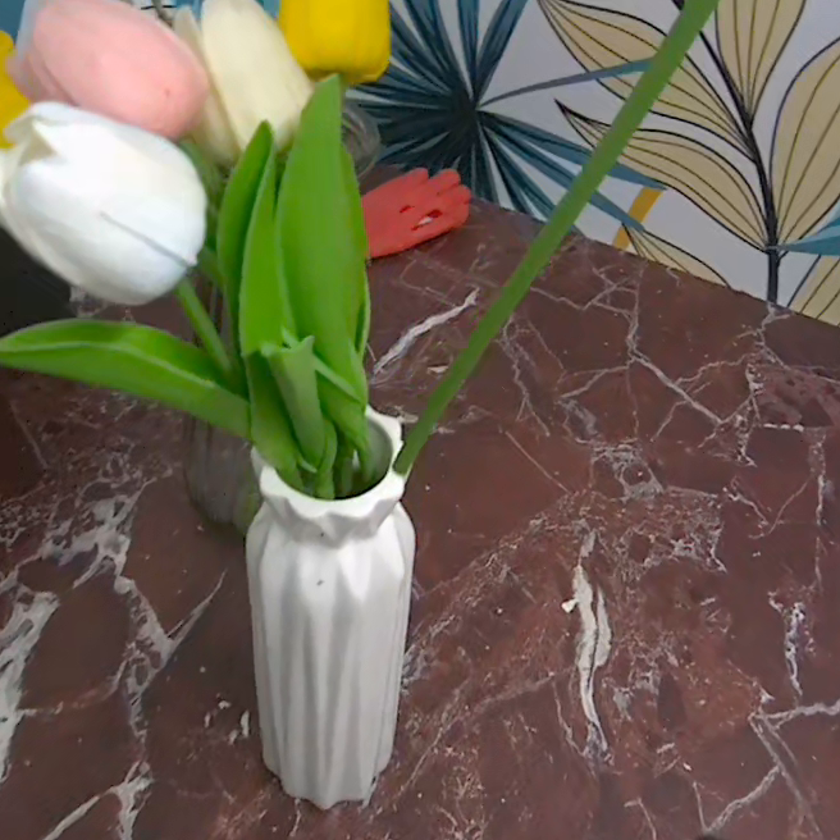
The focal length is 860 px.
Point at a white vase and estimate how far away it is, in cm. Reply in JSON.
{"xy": [329, 552], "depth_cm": 28.3}
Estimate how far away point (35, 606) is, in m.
0.45
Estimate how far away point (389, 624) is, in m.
0.31
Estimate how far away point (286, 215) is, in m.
0.23
